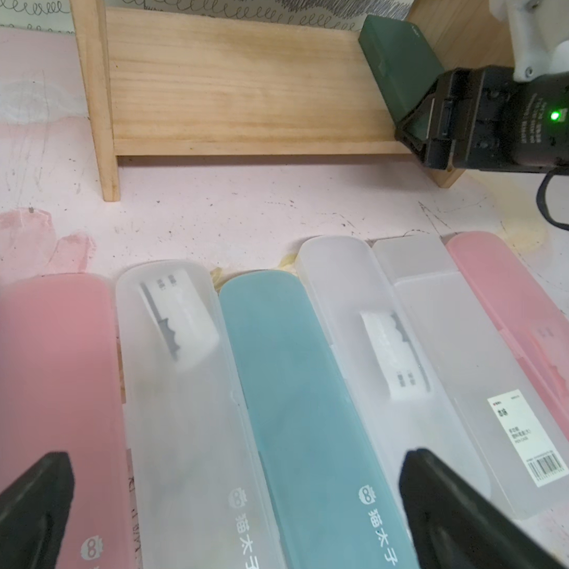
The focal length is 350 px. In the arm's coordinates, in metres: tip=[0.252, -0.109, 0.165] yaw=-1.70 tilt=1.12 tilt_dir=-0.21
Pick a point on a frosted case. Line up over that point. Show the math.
Frosted case: pixel (203, 503)
Spot straight below the gripper: (199, 512)
Offset right in the image ≈ 0.002 m
Offset up in the image ≈ 0.004 m
Image right, in the arm's axes = (cos(yaw), sin(yaw)) = (cos(-1.70), sin(-1.70)) = (-0.129, -0.992)
Image up, in the arm's axes = (-sin(yaw), cos(yaw)) = (0.992, -0.129)
Move = offset right × image right + offset up × image up = 0.002 × (-0.129, -0.992) + 0.004 × (0.992, -0.129) = (0.004, -0.003) m
New position = tip + move = (0.252, -0.109) + (0.004, -0.003) = (0.256, -0.112) m
Distance to move = √(0.004² + (-0.003)²) = 0.005 m
Lined up before the move (within 0.02 m)? 0.005 < 0.02, so yes
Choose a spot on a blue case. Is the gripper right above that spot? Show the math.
Blue case: pixel (342, 526)
Spot straight below the gripper: (199, 512)
Offset right in the image ≈ 0.085 m
Offset up in the image ≈ -0.006 m
Image right, in the arm's axes = (cos(yaw), sin(yaw)) = (cos(-1.70), sin(-1.70)) = (-0.129, -0.992)
Image up, in the arm's axes = (-sin(yaw), cos(yaw)) = (0.992, -0.129)
Move = offset right × image right + offset up × image up = 0.085 × (-0.129, -0.992) + (-0.006) × (0.992, -0.129) = (-0.017, -0.084) m
New position = tip + move = (0.252, -0.109) + (-0.017, -0.084) = (0.235, -0.193) m
Distance to move = √((-0.017)² + (-0.084)²) = 0.086 m
Lined up (within 0.02 m)? 0.086 ≥ 0.02, so no
